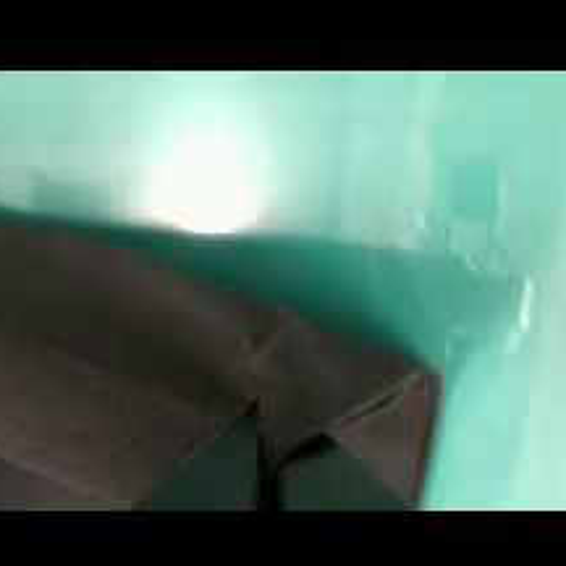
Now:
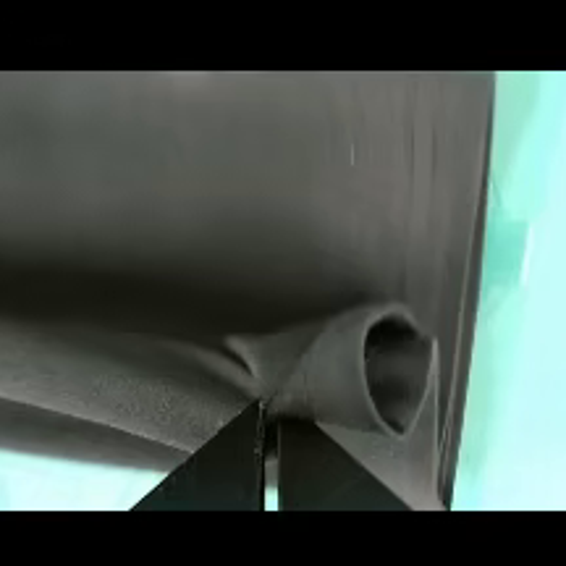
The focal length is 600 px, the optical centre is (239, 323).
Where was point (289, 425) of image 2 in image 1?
on the gripper
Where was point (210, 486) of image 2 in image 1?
on the gripper
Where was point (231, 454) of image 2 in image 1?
on the gripper
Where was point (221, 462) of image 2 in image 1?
on the gripper
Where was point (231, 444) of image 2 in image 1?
on the gripper
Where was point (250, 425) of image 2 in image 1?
on the gripper
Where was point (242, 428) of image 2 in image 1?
on the gripper
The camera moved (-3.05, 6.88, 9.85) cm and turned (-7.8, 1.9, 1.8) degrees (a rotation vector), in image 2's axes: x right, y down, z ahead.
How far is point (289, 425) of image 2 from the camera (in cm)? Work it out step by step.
Match in image 1: it moves with the camera, so can't triangulate
Estimated depth ≈ 14.5 cm
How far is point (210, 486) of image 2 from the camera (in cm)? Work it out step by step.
Match in image 1: it moves with the camera, so can't triangulate
Estimated depth ≈ 11.3 cm
